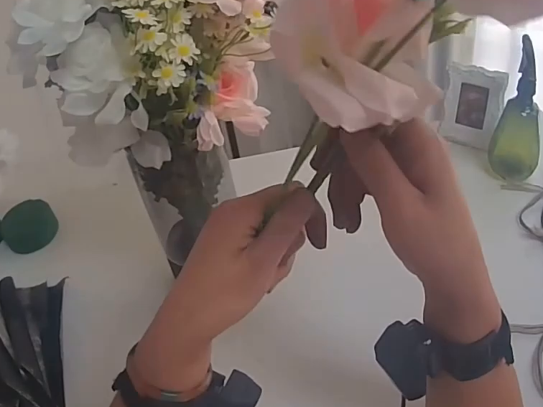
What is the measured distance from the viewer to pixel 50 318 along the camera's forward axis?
509 millimetres

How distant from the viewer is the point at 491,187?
0.605 meters

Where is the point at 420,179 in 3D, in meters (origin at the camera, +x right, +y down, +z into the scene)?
(0.080, -0.011, 0.228)

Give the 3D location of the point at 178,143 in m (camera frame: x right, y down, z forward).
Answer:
(-0.081, -0.052, 0.377)

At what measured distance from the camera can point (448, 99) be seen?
27.36 inches

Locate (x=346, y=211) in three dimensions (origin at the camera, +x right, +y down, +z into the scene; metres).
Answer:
(0.048, 0.006, 0.275)

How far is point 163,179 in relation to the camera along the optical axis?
15.75 inches

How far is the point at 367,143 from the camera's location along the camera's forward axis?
23.3cm

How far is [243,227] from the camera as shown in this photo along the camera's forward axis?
26.1 centimetres

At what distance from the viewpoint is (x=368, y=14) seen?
0.158m

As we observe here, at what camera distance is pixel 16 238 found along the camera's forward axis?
2.083 feet

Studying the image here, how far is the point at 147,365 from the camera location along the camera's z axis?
270mm
